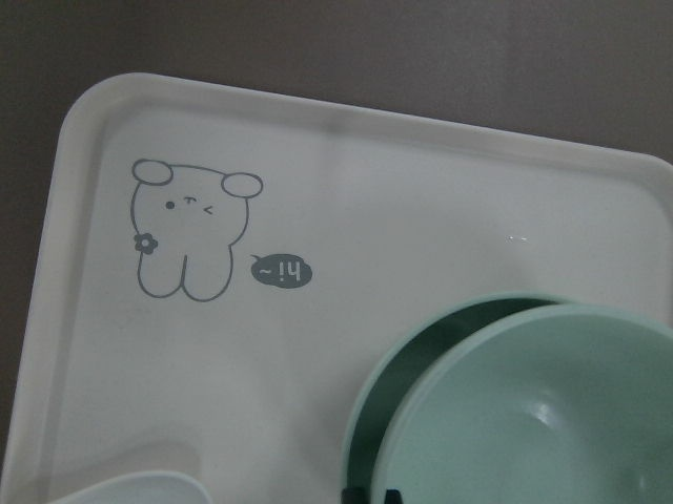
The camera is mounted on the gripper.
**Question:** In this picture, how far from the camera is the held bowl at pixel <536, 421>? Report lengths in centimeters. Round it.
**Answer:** roughly 20 cm

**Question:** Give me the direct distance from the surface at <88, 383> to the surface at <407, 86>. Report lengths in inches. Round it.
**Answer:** roughly 8 in

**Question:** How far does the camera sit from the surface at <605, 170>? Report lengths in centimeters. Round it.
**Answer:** roughly 25 cm

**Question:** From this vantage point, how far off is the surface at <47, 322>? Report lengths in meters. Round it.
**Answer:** roughly 0.21 m

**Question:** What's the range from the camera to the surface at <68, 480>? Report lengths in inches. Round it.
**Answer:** roughly 8 in

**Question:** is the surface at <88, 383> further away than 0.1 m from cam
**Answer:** yep

